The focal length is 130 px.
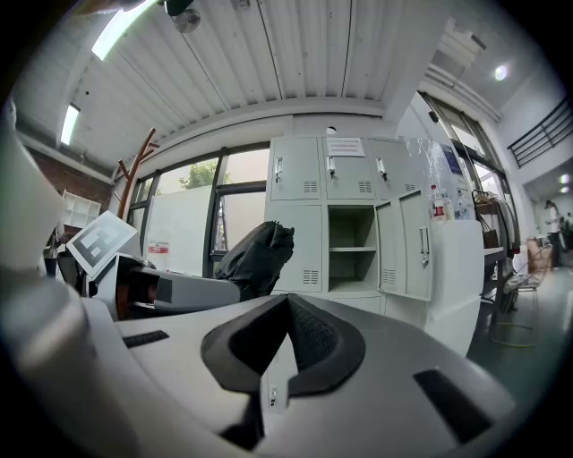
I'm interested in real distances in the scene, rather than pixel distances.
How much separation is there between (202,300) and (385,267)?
2.282 feet

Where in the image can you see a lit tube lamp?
(111, 34)

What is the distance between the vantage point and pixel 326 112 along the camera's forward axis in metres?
1.318

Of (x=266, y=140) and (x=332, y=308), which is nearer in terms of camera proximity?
(x=332, y=308)

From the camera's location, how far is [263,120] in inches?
56.18

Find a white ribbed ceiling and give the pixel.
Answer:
(296, 63)

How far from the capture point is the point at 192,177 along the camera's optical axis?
1800mm

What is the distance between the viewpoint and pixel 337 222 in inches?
40.37

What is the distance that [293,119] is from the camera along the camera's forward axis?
1.389 meters

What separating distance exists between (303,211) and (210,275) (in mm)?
1402

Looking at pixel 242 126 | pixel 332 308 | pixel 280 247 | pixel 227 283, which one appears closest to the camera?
pixel 332 308

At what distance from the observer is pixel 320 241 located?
62.7cm

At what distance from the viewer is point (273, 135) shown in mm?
1606

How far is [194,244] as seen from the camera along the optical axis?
151.0cm

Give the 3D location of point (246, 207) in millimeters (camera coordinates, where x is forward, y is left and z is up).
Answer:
(1558, 490, 228)

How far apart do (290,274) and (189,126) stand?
2.477 m

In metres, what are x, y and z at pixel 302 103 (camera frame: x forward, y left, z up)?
(1.256, -0.166, 1.456)

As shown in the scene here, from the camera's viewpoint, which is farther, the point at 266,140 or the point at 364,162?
the point at 266,140

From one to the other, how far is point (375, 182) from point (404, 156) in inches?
13.07
